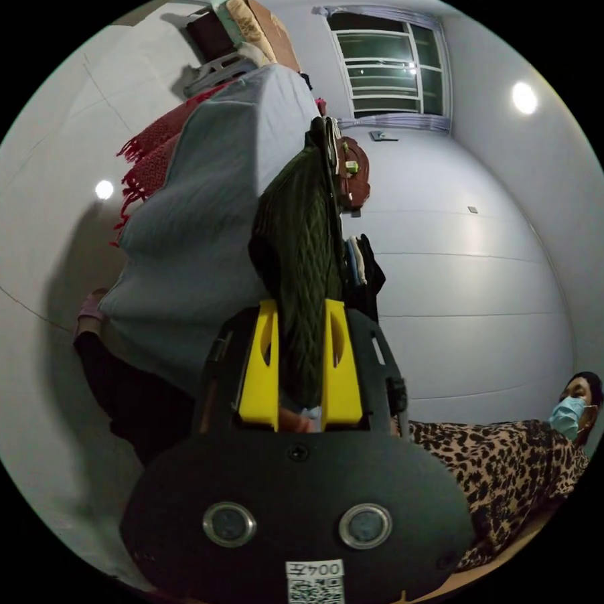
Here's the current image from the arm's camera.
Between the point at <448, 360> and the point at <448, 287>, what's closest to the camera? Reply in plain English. Out of the point at <448, 360> and the point at <448, 287>, closest to the camera is the point at <448, 360>.
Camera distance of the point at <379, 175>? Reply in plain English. The distance between the lens and the point at <379, 175> is 2.14 m.
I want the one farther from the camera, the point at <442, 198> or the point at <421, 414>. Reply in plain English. Of the point at <442, 198> and the point at <421, 414>, the camera is farther from the point at <442, 198>.
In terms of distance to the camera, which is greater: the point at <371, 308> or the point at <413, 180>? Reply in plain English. Comparing how far the point at <371, 308> and the point at <413, 180> are from the camera, the farther is the point at <413, 180>.
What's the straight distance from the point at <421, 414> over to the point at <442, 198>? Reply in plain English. From the point at <421, 414> to the point at <442, 198> it is 2.31 m.
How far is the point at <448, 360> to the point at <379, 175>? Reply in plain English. In the real scene, the point at <448, 360> and the point at <379, 175> are separated by 2.40 m, point to point.
